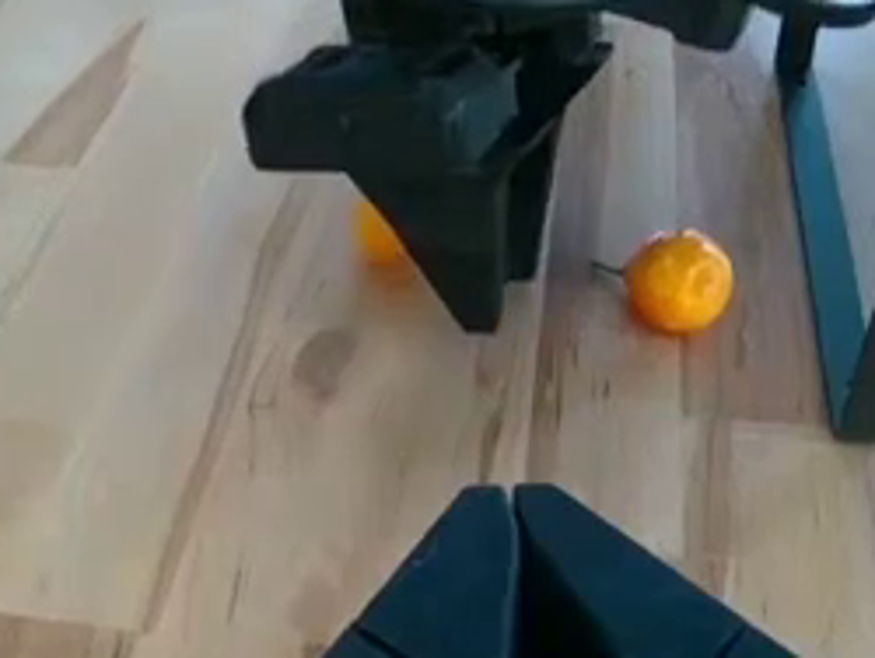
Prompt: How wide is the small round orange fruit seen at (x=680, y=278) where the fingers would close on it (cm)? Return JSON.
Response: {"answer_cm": 3.3}

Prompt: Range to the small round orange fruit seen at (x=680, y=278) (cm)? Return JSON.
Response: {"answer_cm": 34.5}

